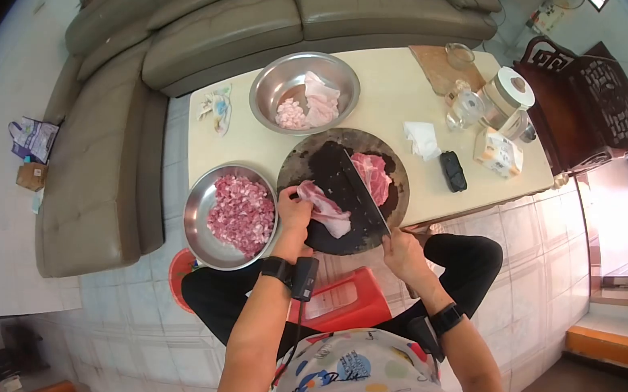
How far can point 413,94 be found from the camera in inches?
27.26

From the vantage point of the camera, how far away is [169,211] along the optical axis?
1160 millimetres

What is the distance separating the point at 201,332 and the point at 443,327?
43.68 inches

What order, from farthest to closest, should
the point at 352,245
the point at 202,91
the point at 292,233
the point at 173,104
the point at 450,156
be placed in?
the point at 173,104, the point at 202,91, the point at 450,156, the point at 352,245, the point at 292,233

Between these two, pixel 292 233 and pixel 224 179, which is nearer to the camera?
pixel 292 233

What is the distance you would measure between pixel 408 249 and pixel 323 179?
0.270 m

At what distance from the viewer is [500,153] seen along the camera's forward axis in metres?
0.547

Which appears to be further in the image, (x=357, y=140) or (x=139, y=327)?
(x=139, y=327)

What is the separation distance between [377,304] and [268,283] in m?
0.331

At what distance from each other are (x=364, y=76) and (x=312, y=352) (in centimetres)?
78.0

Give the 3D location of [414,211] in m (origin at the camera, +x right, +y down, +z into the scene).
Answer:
(0.263, 0.037, 0.615)

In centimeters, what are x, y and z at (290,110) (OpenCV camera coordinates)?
(-6.8, -24.1, 67.0)

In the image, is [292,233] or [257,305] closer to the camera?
[257,305]

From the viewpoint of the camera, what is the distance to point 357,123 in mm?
699

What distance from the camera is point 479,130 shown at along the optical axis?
2.145 ft

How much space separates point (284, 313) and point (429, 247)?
0.469 metres

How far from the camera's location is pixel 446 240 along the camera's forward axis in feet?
1.882

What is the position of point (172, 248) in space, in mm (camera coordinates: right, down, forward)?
(-754, 261, 1138)

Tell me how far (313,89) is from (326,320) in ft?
2.091

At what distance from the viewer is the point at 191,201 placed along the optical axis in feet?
2.055

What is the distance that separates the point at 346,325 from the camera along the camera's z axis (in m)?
0.524

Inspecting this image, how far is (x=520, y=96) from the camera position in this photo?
465 millimetres

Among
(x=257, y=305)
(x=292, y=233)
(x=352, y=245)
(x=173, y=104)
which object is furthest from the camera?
(x=173, y=104)
